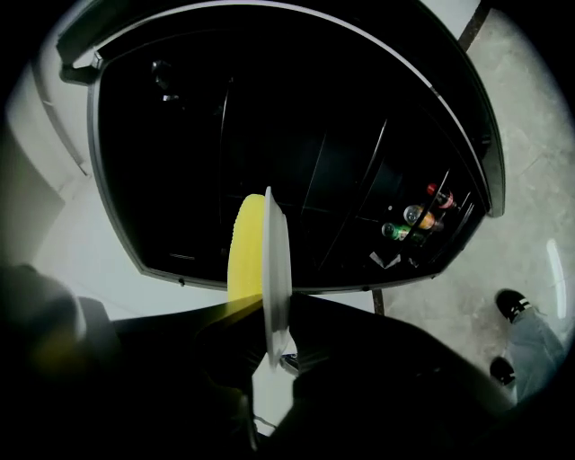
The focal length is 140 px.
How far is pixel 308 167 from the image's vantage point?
1.288 feet

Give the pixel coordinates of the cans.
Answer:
(415, 216)

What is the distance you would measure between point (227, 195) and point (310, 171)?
0.909 ft

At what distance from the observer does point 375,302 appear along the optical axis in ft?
2.34

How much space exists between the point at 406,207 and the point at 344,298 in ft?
1.87

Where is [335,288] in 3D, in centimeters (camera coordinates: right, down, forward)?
(10.2, 12.8, 26.7)

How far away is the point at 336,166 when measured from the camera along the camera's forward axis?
0.39 m

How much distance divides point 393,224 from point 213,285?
0.56 m

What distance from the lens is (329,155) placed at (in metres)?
0.37

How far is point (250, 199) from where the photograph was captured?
0.470 feet

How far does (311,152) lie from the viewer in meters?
0.36

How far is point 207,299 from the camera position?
49.8cm

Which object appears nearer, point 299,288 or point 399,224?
point 299,288

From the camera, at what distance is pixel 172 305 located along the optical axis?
0.44m

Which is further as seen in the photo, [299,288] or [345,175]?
[345,175]

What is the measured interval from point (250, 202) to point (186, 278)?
7.46 inches

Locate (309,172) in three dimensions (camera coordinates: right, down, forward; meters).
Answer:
(0.068, -0.175, 0.402)
